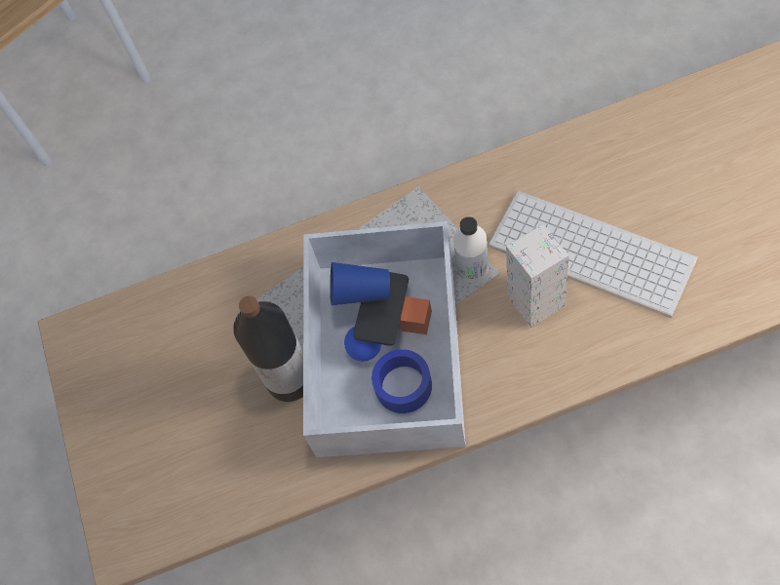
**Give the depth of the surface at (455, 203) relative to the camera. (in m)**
Approximately 2.0 m.

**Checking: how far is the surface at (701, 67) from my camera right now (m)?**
Approximately 2.8 m.

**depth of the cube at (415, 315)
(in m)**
Approximately 1.8 m.

